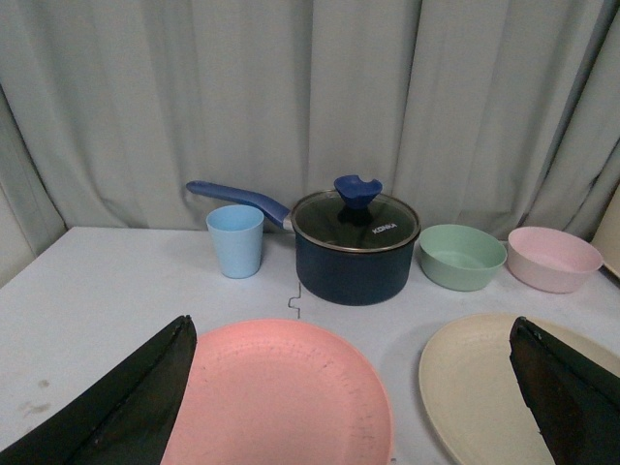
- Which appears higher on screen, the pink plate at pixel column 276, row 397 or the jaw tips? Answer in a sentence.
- In the picture, the jaw tips appear higher than the pink plate at pixel column 276, row 397.
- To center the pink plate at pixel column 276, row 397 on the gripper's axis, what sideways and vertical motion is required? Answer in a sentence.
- Lining up the fingers on the pink plate at pixel column 276, row 397 means moving them 1.6 in to the left and 10.0 in down.
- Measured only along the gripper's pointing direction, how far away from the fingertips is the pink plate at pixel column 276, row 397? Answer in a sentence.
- Measured along the approach axis, the fingertips are short of the pink plate at pixel column 276, row 397 by 6.7 in.
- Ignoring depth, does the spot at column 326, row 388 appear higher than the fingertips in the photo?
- No.
